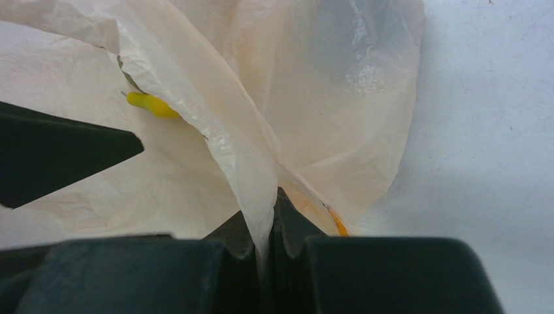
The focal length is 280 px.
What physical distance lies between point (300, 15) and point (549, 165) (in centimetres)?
21.6

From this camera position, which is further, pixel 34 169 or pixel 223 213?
pixel 223 213

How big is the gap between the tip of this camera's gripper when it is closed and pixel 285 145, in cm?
10.5

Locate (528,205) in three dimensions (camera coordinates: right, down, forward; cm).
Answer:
(18.4, 3.5, 20.3)

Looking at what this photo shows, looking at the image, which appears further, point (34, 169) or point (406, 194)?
point (406, 194)

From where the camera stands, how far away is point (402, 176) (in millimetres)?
233

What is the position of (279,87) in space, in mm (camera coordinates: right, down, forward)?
(4, -61, 250)

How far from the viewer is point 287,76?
9.79 inches

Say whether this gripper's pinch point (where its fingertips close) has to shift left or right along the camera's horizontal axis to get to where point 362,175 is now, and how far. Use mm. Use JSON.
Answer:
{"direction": "right", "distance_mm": 74}

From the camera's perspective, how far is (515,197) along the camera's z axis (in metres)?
0.21

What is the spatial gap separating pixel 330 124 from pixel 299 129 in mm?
27

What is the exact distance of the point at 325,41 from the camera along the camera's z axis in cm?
23.8

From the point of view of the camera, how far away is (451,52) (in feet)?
0.71

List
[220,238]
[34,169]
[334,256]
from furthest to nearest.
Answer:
[34,169], [220,238], [334,256]

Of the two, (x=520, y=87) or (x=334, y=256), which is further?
(x=520, y=87)

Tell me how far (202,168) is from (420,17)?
230mm

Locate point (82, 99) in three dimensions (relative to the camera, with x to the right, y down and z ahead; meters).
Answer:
(-0.211, -0.063, 0.309)

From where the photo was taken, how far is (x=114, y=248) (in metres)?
0.03

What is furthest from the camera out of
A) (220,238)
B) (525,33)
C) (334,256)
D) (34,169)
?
(525,33)

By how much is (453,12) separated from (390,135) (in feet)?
0.34

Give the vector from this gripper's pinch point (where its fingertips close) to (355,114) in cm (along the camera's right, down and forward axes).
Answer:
(6.9, -5.3, 8.5)

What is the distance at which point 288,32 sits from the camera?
0.24m

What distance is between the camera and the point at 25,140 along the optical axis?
13.3 cm

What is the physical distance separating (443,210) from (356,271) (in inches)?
9.12

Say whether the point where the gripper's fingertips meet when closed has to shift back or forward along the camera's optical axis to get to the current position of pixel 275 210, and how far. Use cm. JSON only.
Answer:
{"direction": "back", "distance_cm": 4.6}

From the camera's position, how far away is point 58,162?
14.7 centimetres

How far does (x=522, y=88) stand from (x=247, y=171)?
221mm
